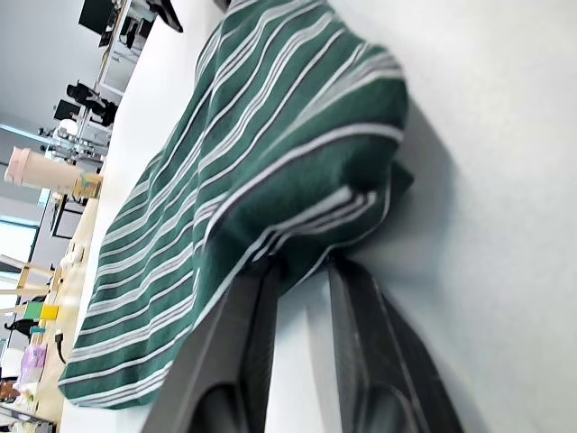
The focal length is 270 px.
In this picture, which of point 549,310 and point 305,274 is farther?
point 305,274

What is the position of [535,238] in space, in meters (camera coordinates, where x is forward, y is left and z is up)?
(0.065, -0.058, 0.000)

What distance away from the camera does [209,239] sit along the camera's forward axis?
9.8 centimetres

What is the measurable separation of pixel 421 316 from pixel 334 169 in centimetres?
4.9

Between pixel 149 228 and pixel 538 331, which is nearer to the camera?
pixel 538 331

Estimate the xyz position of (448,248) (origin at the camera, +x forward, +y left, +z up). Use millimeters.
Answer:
(78, -44, -3)

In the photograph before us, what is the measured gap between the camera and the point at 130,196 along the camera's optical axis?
31.4 centimetres

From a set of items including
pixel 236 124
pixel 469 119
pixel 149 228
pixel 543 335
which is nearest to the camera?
pixel 543 335

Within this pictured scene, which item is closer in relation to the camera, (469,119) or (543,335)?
(543,335)

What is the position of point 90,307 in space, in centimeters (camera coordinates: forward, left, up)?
(26.5, 19.8, -6.8)

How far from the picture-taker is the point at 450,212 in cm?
7.9

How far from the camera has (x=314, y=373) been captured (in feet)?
0.323

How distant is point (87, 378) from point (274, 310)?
228 mm

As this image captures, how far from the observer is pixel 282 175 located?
78mm

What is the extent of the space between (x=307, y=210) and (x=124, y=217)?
294 millimetres

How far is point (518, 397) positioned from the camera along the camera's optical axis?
2.39 inches

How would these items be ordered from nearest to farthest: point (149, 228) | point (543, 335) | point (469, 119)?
1. point (543, 335)
2. point (469, 119)
3. point (149, 228)

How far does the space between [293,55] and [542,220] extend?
4.49 inches

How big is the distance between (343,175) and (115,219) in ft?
1.079

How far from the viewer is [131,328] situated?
0.681 feet

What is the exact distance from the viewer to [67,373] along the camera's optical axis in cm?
22.7

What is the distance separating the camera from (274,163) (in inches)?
3.07

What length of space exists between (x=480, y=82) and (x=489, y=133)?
0.058 ft
